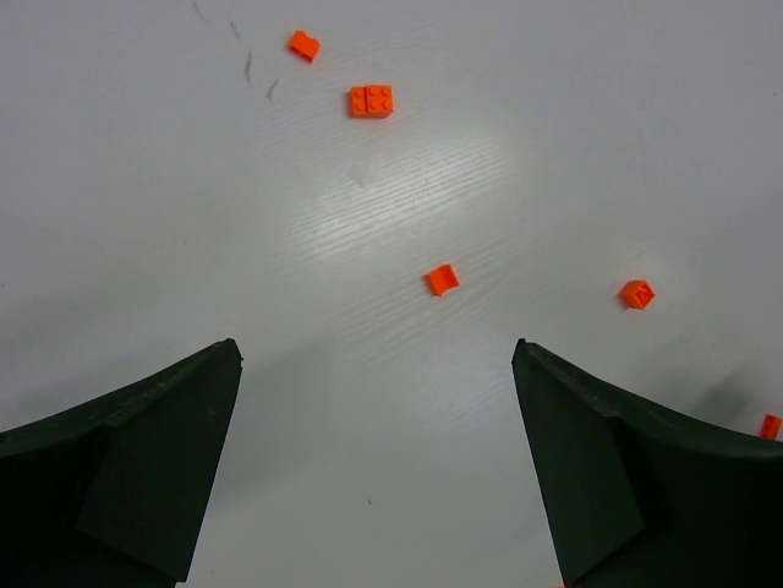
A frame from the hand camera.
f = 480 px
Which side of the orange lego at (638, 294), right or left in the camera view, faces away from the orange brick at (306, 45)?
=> right
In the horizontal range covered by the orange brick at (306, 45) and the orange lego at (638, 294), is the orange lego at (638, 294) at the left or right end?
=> right
